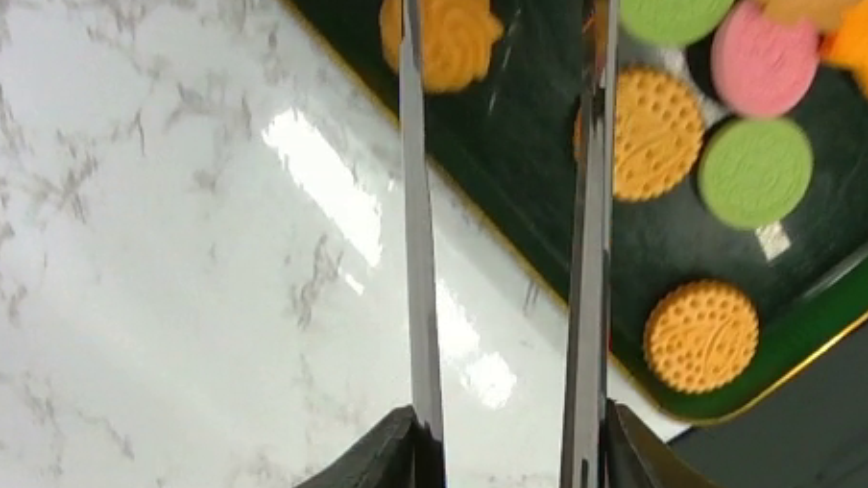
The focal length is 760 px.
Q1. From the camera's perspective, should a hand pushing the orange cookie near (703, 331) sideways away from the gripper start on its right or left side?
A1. left

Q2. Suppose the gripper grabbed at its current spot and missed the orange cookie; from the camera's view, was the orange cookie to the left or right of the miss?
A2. right

